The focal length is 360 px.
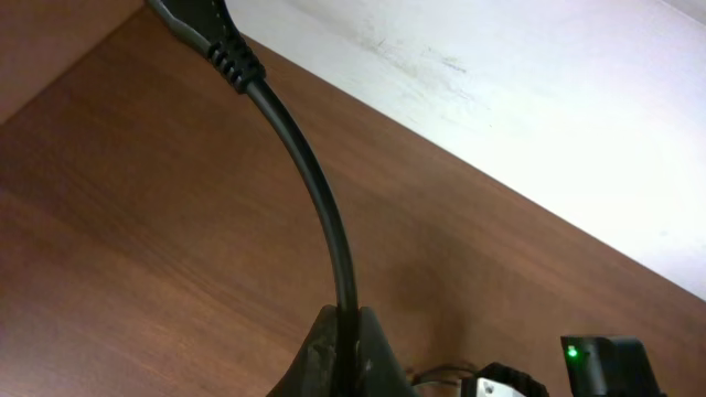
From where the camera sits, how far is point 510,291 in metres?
0.599

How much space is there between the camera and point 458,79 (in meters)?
0.531

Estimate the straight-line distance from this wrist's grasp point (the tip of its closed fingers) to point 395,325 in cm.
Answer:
46.9

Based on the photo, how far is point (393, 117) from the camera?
26.23 inches

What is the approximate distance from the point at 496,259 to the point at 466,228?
74 mm

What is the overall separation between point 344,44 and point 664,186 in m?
0.528

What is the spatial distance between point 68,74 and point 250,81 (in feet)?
2.145

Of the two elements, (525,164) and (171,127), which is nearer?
(171,127)

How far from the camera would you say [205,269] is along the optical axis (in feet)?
1.636

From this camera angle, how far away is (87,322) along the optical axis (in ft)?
1.457

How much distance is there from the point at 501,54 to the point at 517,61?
0.075 feet

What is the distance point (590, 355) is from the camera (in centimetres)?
33.9

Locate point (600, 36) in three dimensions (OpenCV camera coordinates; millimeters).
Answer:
(276, -182, 396)

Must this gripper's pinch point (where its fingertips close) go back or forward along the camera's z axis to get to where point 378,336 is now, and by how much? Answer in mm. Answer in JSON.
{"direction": "back", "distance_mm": 20}

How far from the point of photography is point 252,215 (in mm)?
543

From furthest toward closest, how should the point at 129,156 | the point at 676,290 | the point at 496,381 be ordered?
the point at 676,290 → the point at 129,156 → the point at 496,381

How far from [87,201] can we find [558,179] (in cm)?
72.8

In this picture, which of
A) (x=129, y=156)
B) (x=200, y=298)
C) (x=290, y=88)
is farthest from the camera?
(x=290, y=88)

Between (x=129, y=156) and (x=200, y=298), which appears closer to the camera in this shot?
(x=200, y=298)

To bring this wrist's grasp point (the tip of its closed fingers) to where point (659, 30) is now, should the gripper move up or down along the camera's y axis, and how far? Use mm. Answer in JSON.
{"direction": "up", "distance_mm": 209}

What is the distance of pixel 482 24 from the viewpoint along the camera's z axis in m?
0.445

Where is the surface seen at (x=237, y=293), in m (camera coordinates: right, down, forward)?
(-0.162, 0.132, 0.497)

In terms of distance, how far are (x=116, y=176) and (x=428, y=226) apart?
0.486 m

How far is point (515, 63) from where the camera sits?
1.537 ft

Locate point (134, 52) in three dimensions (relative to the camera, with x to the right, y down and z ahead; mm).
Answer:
(-370, -247, 596)

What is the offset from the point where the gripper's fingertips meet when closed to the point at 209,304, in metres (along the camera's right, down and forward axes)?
(-0.196, 0.110, 0.388)

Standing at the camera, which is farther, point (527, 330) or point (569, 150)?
point (527, 330)
